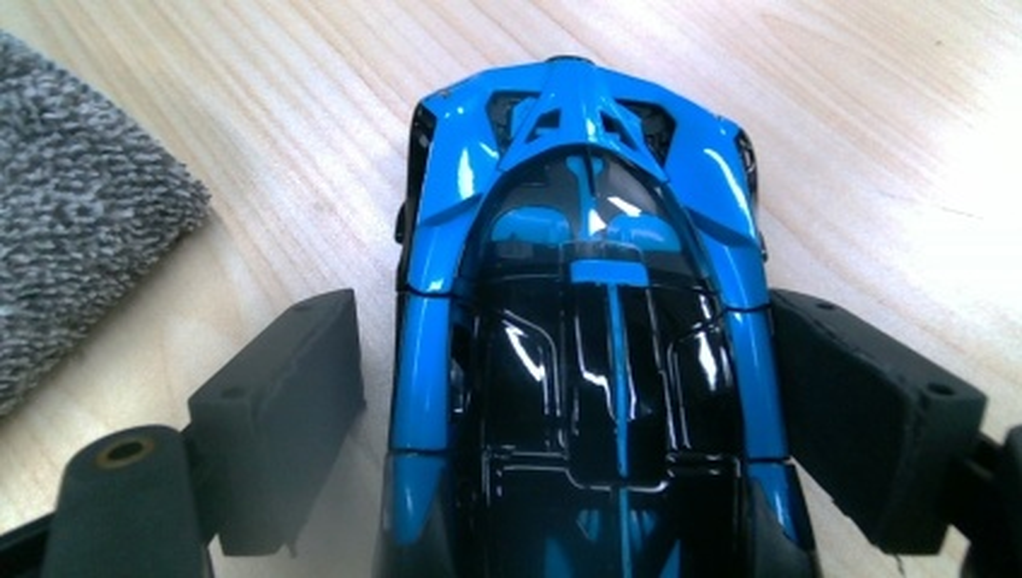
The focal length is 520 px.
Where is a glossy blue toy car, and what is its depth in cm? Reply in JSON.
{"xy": [586, 458], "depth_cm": 6.9}
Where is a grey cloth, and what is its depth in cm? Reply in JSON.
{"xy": [100, 198], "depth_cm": 9.5}
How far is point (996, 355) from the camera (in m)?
0.112
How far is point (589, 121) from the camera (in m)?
0.082
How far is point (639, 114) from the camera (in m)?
0.087
